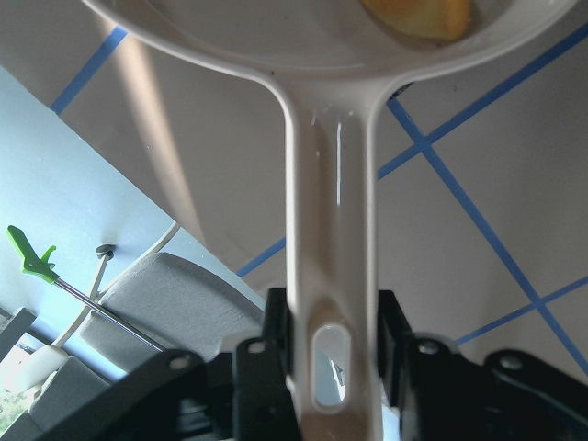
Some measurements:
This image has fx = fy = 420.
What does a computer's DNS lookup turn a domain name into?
An IP address
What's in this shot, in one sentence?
A close-up wrist-camera view of a glossy white object with a long handle and a hole near its end, with black gripper fingers below it, a floor of tiles with blue lines, and a grey chair and a green-handled tool off to the left.
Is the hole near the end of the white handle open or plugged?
It's open; you can see through it.
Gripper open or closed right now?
It looks closed on the white handle.
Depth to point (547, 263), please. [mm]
419
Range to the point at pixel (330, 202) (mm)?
143
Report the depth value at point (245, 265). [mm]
446
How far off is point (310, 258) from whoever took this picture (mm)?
143
